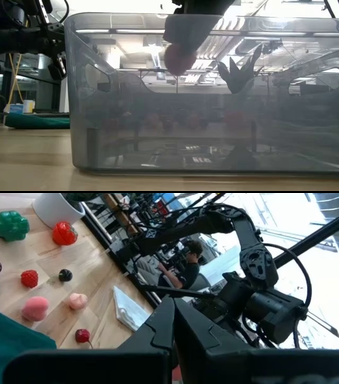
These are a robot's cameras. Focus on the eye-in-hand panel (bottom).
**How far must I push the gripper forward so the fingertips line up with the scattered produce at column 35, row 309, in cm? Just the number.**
14.1

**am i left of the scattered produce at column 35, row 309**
No.

